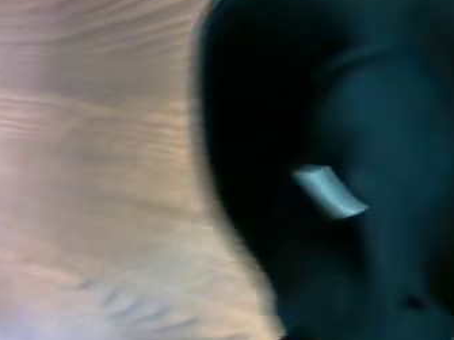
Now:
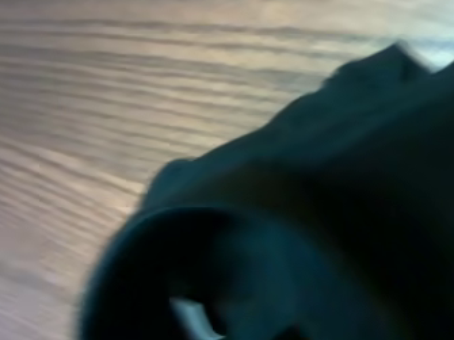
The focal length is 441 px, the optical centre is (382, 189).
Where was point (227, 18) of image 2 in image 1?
out of view
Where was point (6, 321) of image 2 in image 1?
[200, 256]
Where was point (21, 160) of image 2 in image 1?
[166, 119]
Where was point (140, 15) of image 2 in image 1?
out of view
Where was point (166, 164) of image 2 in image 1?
hidden
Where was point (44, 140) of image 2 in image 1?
[176, 95]
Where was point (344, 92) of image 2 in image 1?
out of view
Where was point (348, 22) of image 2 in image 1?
out of view
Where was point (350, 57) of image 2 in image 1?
out of view
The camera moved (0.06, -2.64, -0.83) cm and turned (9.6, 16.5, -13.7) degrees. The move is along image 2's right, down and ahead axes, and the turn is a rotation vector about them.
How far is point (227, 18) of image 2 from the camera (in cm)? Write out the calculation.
In image 1: out of view, so can't triangulate
Depth by eye ≈ 22.2 cm
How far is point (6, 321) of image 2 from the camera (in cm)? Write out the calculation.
In image 1: (200, 256)
Lens distortion: too large to triangulate
Depth by eye ≈ 26.1 cm
